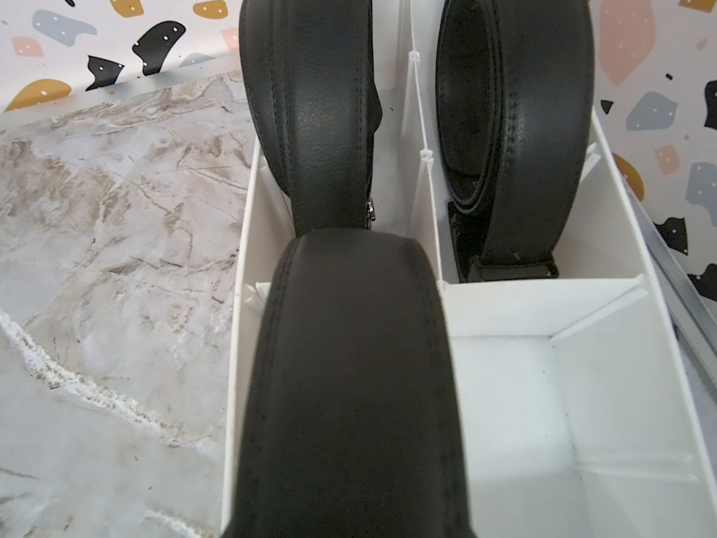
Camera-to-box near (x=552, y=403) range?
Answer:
0.209 metres
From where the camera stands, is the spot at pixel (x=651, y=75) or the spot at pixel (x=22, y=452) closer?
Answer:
the spot at pixel (x=22, y=452)
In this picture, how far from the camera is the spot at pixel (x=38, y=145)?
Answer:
0.289 metres
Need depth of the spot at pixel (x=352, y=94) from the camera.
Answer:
0.155 metres
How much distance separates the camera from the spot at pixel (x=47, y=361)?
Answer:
0.225 metres
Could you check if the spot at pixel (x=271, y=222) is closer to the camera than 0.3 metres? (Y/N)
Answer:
Y
